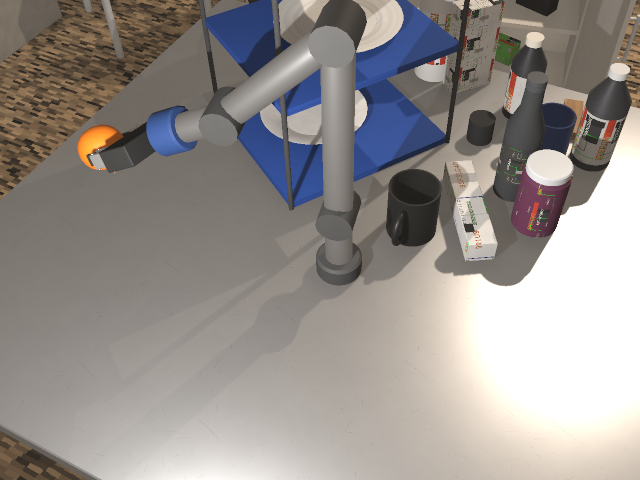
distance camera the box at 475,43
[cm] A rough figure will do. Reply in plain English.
Roughly 134 cm from the viewpoint.
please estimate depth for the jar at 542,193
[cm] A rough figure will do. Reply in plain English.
109 cm from the camera.
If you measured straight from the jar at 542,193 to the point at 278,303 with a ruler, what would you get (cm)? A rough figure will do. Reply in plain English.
Just about 43 cm.
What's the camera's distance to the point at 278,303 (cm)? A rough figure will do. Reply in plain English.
Depth: 109 cm.
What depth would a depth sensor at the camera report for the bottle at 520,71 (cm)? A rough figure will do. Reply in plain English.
Roughly 128 cm from the viewpoint.
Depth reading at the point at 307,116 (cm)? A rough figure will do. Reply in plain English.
Roughly 135 cm from the viewpoint.
